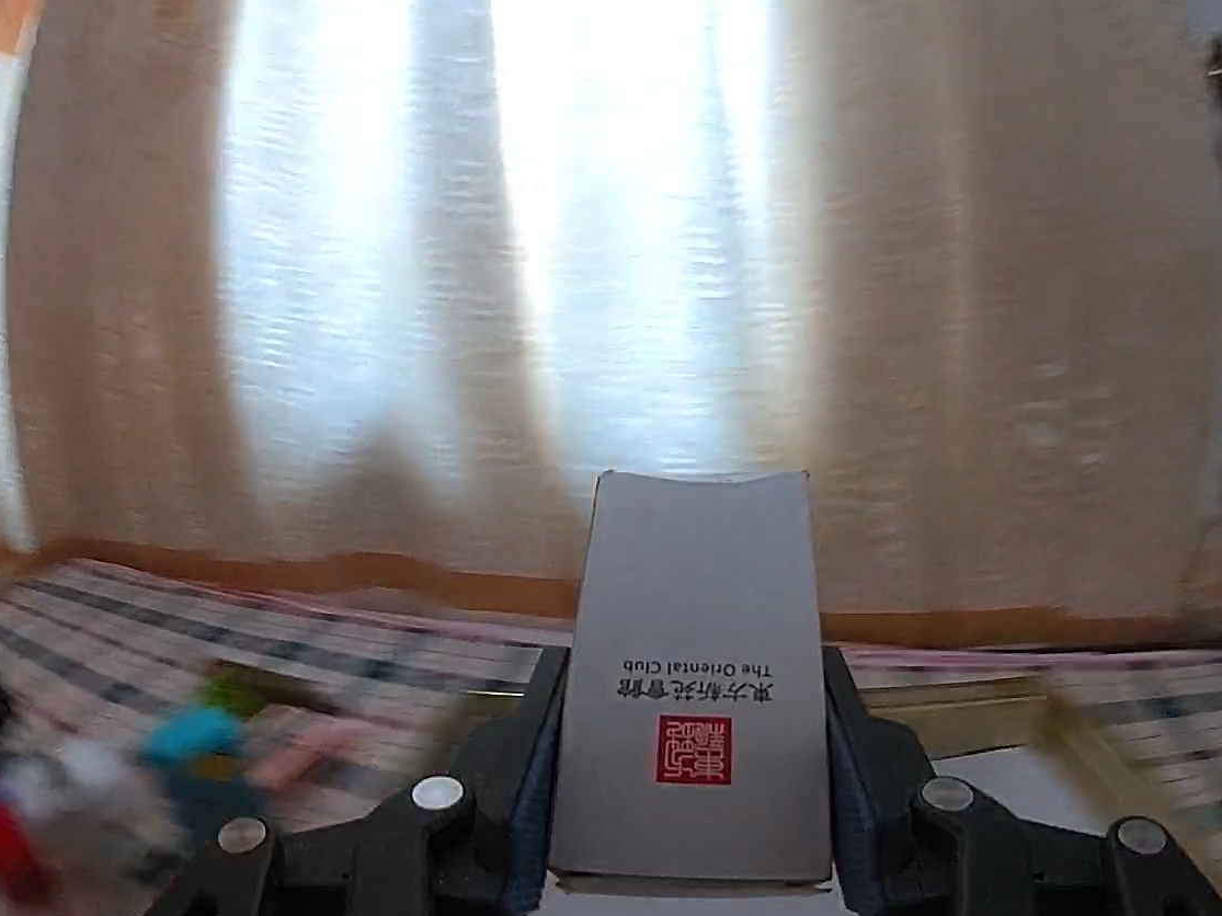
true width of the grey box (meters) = 0.040
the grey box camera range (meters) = 0.103
